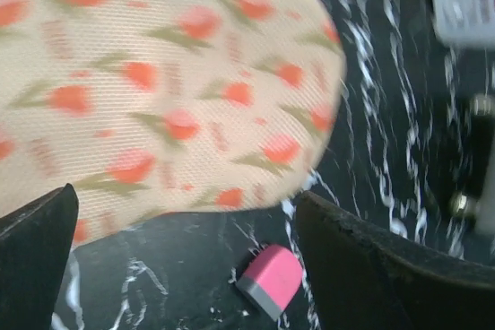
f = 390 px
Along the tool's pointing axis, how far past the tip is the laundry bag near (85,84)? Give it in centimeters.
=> Something like 8.7 centimeters.
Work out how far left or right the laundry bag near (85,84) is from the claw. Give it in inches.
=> About 2.2 inches left, I think.
